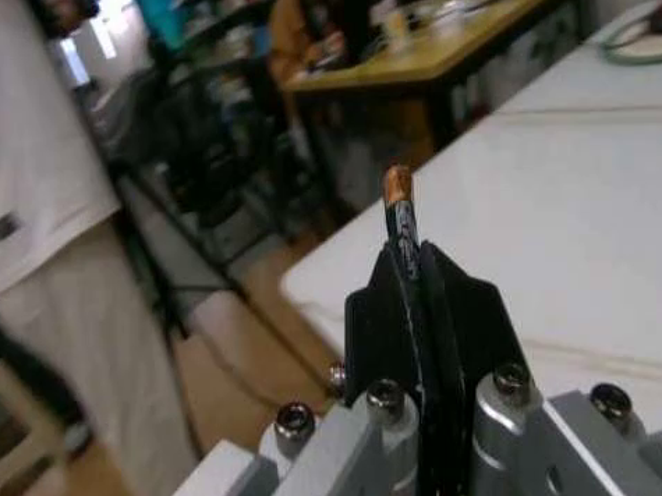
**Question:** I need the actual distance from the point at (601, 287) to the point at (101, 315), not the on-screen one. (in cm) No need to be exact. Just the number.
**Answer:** 101

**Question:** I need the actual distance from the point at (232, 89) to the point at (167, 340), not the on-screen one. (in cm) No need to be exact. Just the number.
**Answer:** 232

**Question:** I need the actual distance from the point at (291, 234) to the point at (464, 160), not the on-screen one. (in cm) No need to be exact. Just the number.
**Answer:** 214

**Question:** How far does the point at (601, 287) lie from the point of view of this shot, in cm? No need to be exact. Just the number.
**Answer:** 35

